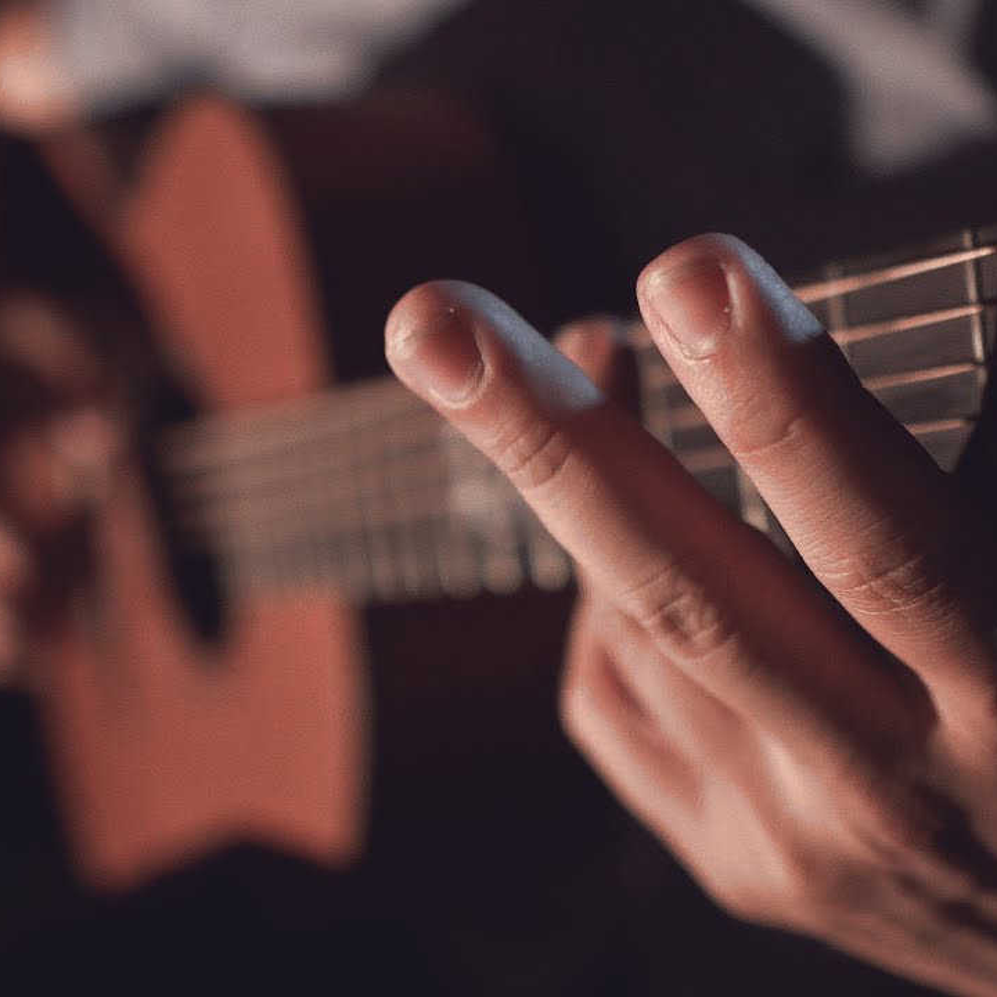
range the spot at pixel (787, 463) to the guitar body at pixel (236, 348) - 33.4 centimeters.
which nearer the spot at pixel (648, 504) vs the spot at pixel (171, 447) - The spot at pixel (648, 504).
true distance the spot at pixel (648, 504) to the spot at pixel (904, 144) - 20.6 centimeters.
